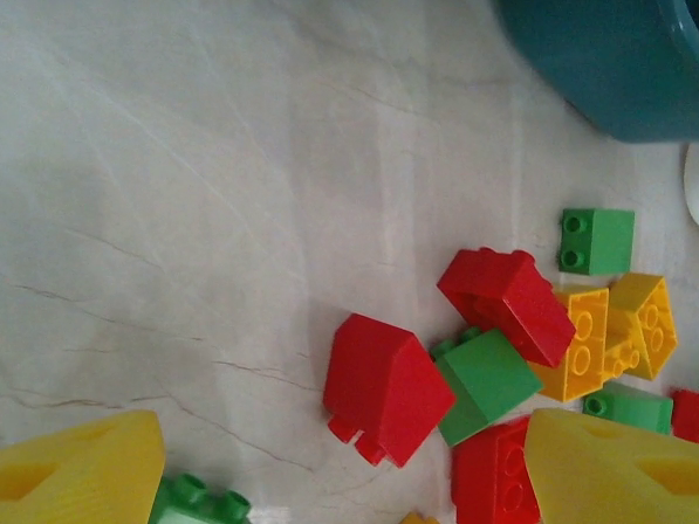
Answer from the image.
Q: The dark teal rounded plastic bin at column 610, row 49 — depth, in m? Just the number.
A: 0.164
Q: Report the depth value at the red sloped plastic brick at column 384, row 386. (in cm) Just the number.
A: 13.4
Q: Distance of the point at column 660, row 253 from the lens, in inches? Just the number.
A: 11.4
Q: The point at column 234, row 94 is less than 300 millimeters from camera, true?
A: yep
